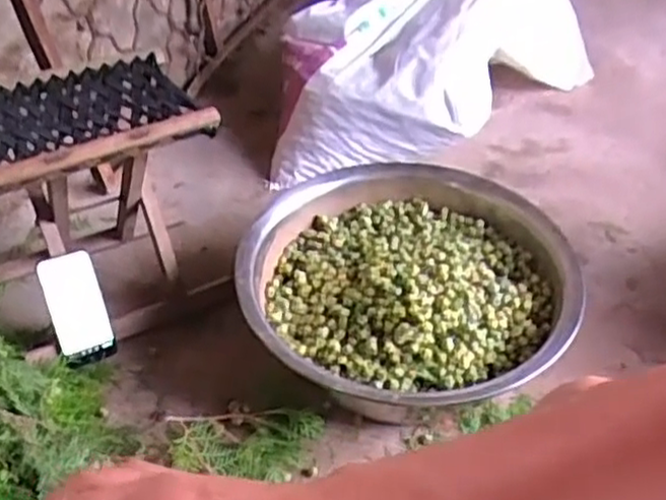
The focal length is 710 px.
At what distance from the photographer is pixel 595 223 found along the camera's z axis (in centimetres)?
124.4

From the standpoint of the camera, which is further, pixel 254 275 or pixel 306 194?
pixel 306 194

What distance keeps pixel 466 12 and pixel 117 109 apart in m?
0.704

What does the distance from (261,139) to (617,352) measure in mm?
732

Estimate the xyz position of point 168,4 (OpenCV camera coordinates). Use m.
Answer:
(-0.331, -0.492, 1.423)

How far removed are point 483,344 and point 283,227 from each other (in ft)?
1.121

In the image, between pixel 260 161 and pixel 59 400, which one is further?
pixel 260 161

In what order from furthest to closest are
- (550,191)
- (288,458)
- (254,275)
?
(550,191)
(254,275)
(288,458)

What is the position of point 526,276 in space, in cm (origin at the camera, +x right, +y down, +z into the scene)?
(27.1, 3.8, 100.6)

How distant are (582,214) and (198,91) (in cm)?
81.4

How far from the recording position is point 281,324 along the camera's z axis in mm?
960

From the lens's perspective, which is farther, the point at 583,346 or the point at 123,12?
the point at 123,12

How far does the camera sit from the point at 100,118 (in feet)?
2.920

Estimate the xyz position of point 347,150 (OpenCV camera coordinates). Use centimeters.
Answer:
(2.6, -17.3, 125.0)

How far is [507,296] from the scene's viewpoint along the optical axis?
3.160 feet

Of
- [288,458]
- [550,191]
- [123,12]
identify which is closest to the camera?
[288,458]

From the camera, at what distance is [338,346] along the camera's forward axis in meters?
0.908

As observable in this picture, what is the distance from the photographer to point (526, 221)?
3.400 ft

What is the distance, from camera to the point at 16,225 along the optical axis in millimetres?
1175

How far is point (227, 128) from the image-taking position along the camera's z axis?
4.538 feet

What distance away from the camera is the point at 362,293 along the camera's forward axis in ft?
3.087

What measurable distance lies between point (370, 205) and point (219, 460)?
45.9cm

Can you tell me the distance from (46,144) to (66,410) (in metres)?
0.332
